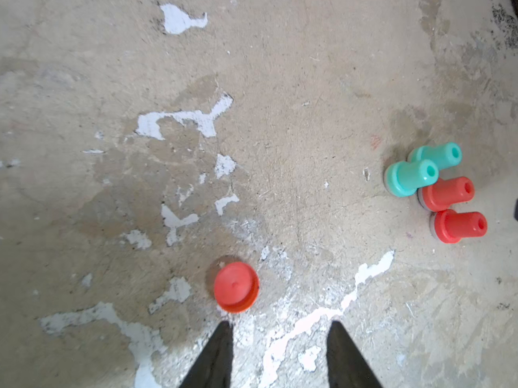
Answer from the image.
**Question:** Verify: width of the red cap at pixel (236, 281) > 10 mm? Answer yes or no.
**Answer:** yes

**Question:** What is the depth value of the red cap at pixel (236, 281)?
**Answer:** 159 mm

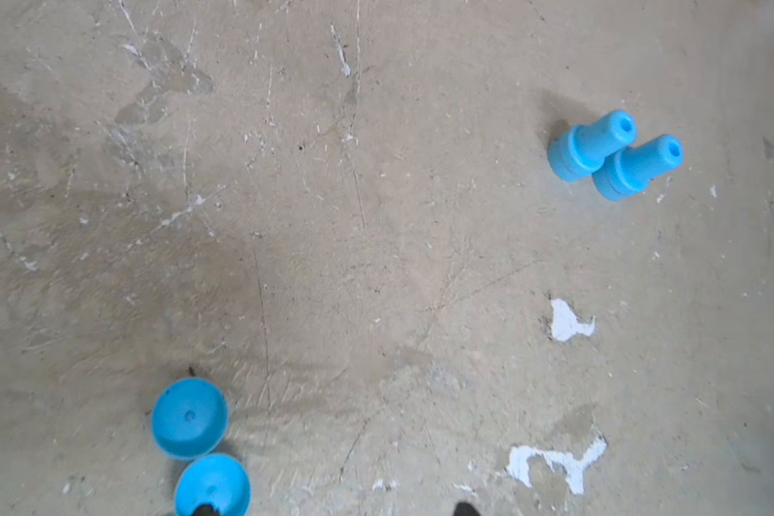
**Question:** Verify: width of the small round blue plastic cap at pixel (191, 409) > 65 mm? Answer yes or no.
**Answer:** no

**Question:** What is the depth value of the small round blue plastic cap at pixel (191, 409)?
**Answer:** 164 mm

